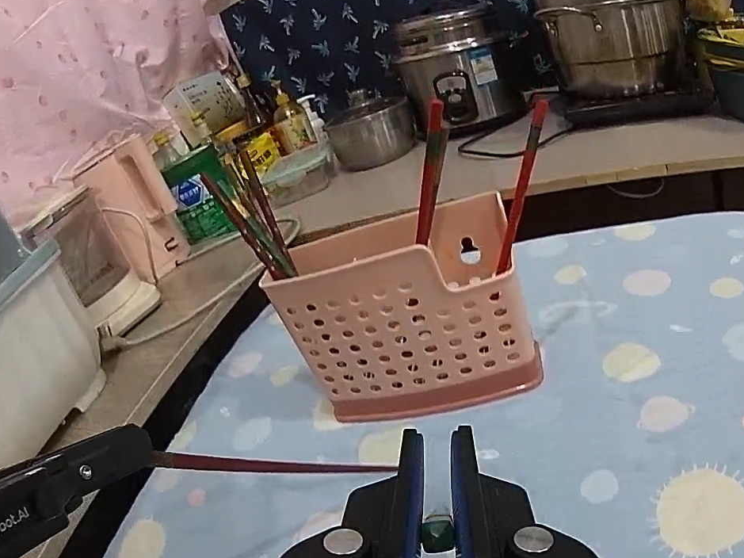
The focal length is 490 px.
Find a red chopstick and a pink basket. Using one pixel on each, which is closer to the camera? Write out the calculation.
Red chopstick: pixel (437, 136), depth ≈ 28.0 cm
Pink basket: pixel (402, 330), depth ≈ 36.0 cm
Compare the depths: 28.0 < 36.0
Closer: red chopstick
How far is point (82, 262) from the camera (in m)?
0.694
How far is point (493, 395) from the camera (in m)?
0.392
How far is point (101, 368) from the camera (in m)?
0.516
